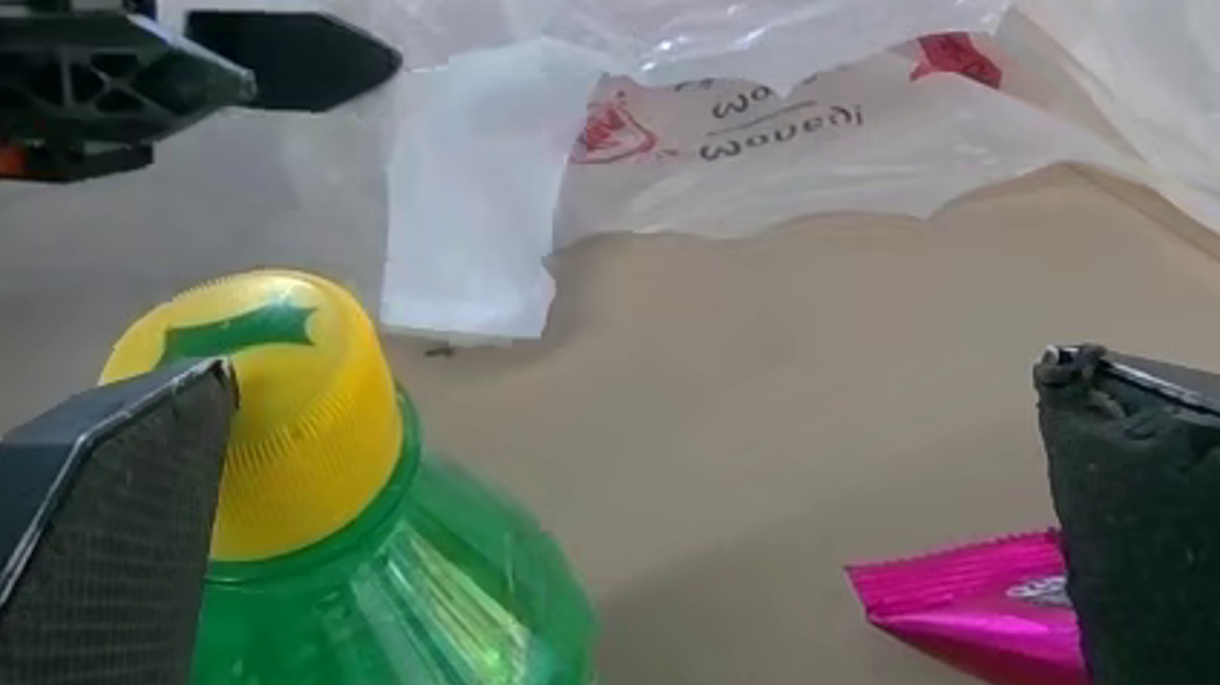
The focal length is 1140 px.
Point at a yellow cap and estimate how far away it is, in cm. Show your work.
Location: (315, 447)
Edge pixels: (199, 288), (344, 524)
Apparent size = √((344 − 199)² + (524 − 288)²) = 277 px
Actual size ≈ 2.8 cm
Depth = focal length × actual size ÷ apparent size = 1140 × 2.8 ÷ 277 = 11.5 cm
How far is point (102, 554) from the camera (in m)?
0.072
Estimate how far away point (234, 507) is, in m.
0.111
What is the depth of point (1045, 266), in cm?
32.9
